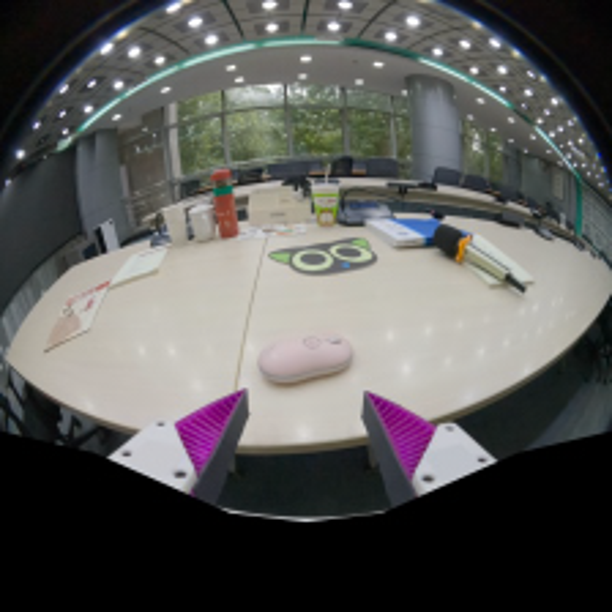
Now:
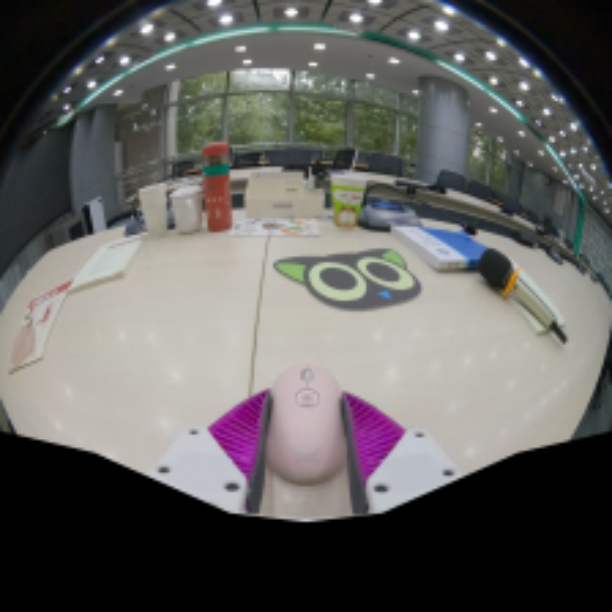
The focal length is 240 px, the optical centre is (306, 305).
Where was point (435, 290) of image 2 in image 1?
[389, 261]
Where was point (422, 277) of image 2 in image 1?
[380, 253]
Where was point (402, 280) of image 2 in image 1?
[363, 255]
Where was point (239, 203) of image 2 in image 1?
[243, 216]
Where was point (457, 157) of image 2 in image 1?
[451, 152]
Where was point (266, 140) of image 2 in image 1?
[268, 154]
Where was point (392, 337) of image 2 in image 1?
[343, 288]
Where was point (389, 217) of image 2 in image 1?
[364, 214]
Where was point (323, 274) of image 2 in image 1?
[303, 257]
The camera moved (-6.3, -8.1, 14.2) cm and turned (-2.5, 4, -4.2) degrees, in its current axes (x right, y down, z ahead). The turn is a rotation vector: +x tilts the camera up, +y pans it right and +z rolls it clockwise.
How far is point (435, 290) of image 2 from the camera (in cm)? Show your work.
Same point in image 1: (389, 261)
Lens distortion: too large to triangulate
Estimated depth ≈ 36.0 cm
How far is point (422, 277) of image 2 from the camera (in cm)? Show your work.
Same point in image 1: (380, 253)
Lens distortion: too large to triangulate
Estimated depth ≈ 39.7 cm
